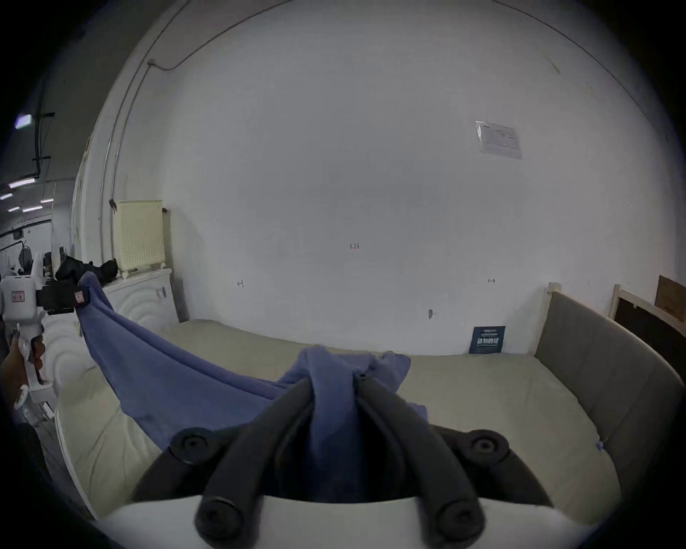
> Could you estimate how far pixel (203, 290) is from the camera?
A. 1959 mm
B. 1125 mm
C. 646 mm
B
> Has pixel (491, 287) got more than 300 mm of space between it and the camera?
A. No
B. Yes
B
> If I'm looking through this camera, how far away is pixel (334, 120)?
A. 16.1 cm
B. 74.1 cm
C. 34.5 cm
B
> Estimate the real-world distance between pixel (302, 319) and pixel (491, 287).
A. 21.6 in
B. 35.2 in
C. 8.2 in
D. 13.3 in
B
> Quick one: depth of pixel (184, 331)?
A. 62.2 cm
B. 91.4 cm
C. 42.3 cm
B
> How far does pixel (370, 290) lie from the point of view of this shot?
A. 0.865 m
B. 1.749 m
A
